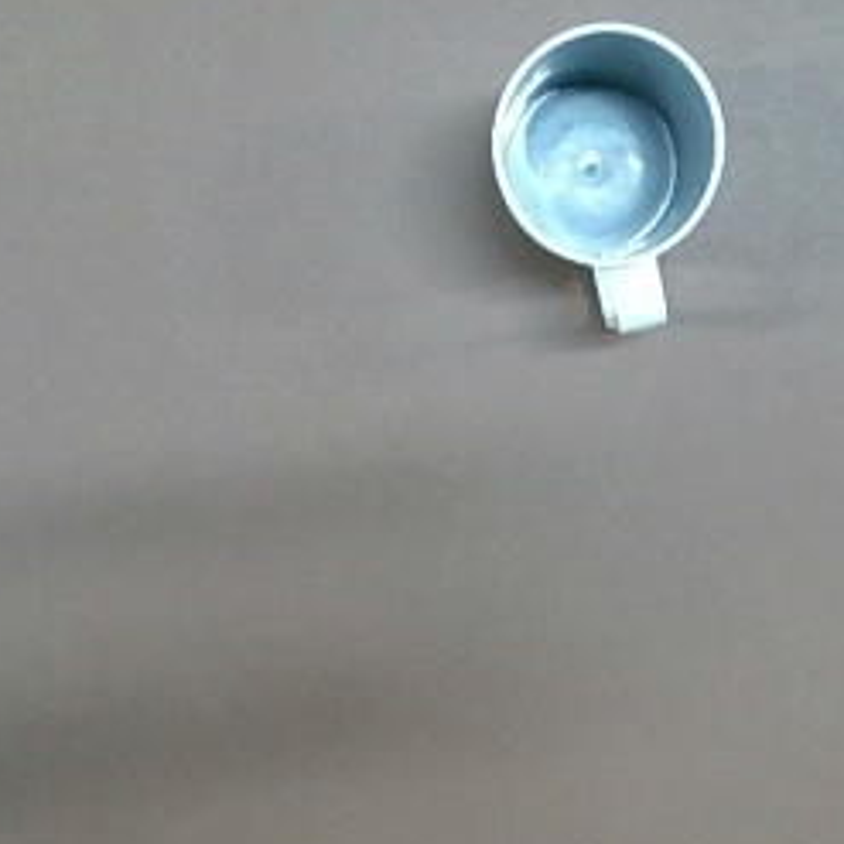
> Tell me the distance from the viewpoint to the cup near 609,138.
21.2 in
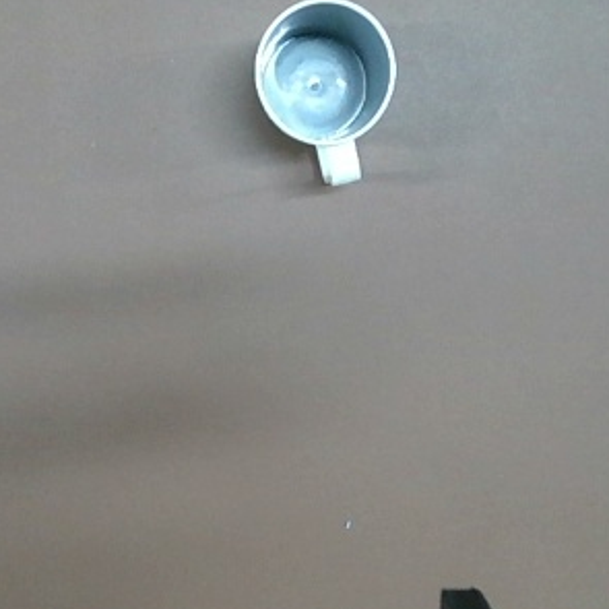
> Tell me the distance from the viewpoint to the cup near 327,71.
21.2 in
